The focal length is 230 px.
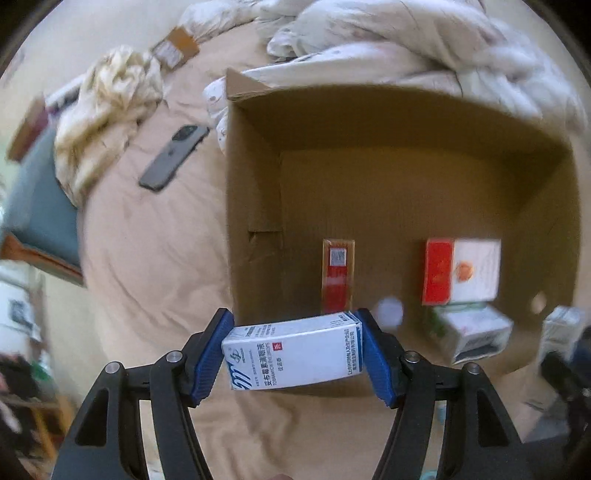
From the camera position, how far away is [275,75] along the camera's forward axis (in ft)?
0.743

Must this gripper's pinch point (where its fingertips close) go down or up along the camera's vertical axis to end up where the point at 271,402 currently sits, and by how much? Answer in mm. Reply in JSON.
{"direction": "down", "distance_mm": 114}

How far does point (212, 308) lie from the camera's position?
222 millimetres

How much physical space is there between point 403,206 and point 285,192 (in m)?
0.105

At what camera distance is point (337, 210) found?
189mm

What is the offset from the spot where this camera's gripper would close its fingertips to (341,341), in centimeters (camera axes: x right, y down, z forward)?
(2.3, 0.9, -3.5)

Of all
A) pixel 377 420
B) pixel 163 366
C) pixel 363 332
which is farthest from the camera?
pixel 377 420

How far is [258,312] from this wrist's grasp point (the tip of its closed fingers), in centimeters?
3.0

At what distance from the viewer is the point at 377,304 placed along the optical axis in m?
0.184

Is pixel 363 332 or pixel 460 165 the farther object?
pixel 460 165

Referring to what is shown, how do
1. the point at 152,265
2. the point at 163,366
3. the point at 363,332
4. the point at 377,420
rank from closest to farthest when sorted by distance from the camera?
the point at 163,366 → the point at 363,332 → the point at 377,420 → the point at 152,265

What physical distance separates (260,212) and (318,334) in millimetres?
95

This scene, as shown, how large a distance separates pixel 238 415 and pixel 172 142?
1.488 feet

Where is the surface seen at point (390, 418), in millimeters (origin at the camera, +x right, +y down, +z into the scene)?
(93, 162, 151)

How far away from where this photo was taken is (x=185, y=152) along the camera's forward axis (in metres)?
0.336

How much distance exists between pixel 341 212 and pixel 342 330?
116 mm

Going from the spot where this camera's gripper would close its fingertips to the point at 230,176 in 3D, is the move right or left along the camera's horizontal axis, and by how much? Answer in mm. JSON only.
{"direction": "left", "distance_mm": 34}

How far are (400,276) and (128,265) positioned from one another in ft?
1.124

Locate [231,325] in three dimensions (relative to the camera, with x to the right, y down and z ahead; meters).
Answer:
(-0.032, 0.042, 0.112)

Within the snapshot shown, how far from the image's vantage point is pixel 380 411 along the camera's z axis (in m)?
0.156

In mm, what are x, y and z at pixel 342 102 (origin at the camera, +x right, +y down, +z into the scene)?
(33, -92, 122)

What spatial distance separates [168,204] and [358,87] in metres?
0.292

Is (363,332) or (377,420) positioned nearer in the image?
(363,332)

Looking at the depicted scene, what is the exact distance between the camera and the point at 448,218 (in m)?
0.169

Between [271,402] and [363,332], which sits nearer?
[363,332]

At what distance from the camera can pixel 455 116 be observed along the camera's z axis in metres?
0.110

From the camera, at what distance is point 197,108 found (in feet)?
1.321
